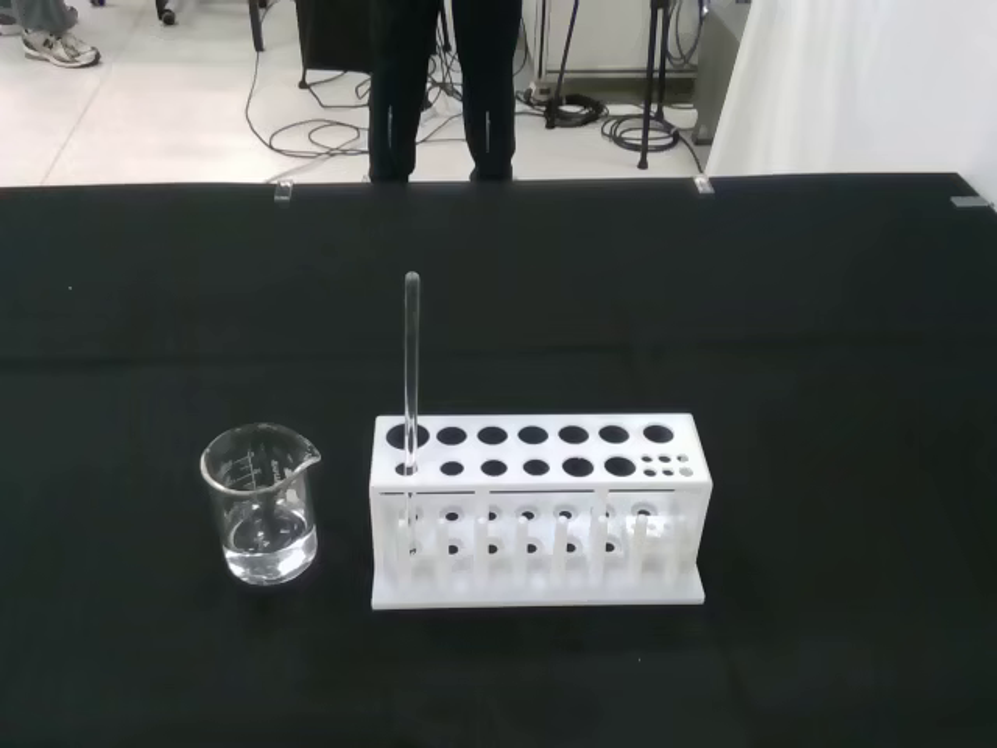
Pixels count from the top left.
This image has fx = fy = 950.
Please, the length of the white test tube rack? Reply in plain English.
My estimate is 22.7 centimeters.

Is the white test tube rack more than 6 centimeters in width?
Yes.

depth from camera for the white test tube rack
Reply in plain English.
65.3 centimeters from the camera.

